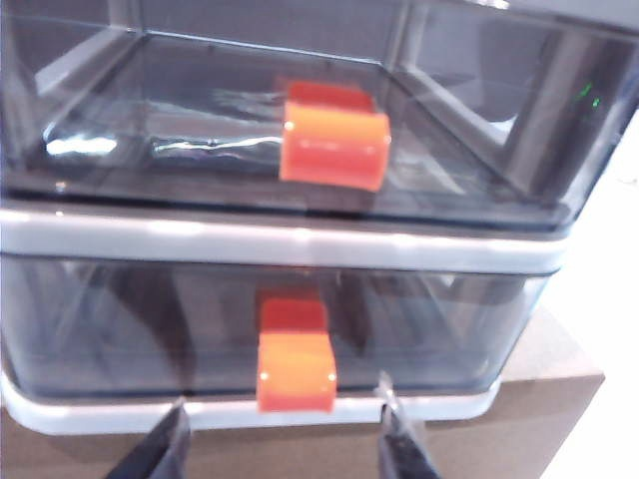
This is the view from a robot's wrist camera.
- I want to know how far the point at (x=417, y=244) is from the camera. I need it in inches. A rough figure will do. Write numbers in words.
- four inches
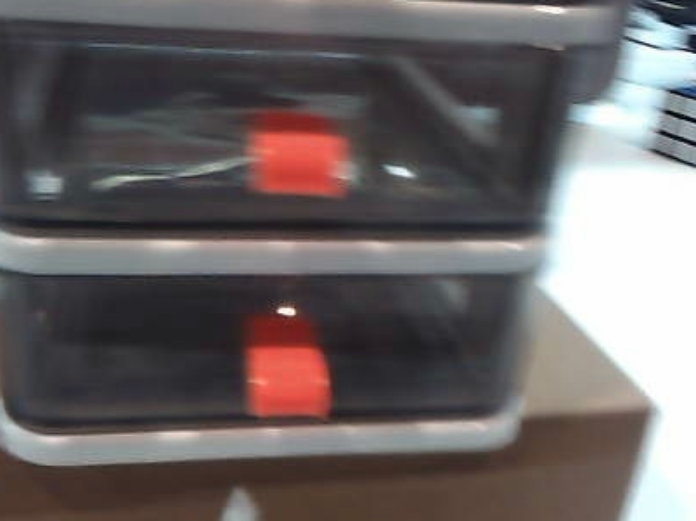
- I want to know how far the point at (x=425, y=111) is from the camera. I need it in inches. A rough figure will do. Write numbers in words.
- seven inches
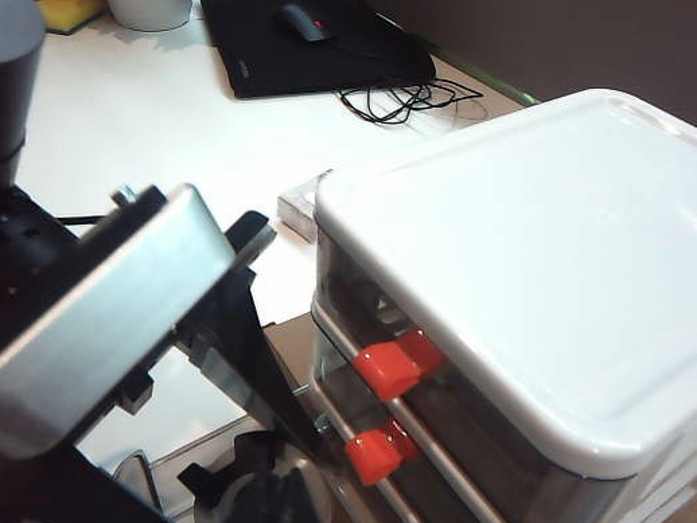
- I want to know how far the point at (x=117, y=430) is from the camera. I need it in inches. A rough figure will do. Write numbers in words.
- seventeen inches
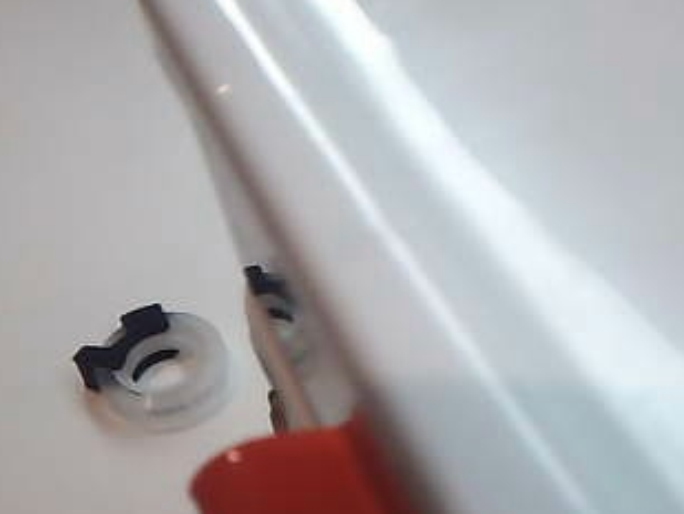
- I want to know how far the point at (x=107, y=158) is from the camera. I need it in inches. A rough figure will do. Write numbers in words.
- twenty-one inches
